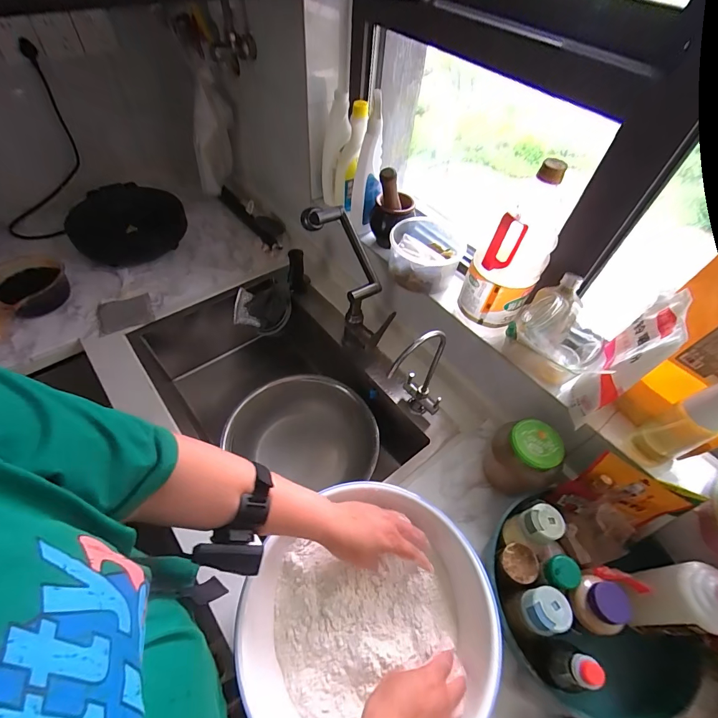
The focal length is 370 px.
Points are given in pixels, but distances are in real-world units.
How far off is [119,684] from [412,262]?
649 millimetres

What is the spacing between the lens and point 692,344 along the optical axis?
488 millimetres

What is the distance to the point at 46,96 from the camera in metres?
1.00

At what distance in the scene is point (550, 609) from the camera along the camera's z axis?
17.89 inches

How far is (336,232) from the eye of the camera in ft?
3.07

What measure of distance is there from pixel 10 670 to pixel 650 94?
2.391ft

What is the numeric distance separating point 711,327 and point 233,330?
904 millimetres

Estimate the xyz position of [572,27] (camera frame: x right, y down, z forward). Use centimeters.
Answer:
(29.5, -45.8, 51.0)

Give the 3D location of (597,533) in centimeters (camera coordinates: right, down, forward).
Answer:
(35.9, 26.3, 55.6)

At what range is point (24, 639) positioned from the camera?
17.1cm

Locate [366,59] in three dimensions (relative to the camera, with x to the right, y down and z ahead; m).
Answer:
(0.014, -0.593, 0.730)

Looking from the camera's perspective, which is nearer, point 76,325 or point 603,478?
point 603,478

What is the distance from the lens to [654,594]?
0.49m

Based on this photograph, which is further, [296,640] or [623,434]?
[623,434]

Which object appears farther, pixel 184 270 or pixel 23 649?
pixel 184 270

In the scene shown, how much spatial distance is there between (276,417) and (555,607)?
63.6 cm

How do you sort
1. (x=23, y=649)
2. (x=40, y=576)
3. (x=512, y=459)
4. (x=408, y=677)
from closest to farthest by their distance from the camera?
(x=23, y=649) < (x=40, y=576) < (x=408, y=677) < (x=512, y=459)

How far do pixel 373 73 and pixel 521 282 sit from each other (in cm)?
53.3

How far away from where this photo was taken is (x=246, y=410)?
88.2 cm

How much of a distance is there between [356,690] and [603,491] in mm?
437

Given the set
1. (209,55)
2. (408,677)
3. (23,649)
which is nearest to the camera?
(23,649)

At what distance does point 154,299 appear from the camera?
90.8 cm

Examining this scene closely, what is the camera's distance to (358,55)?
749 mm
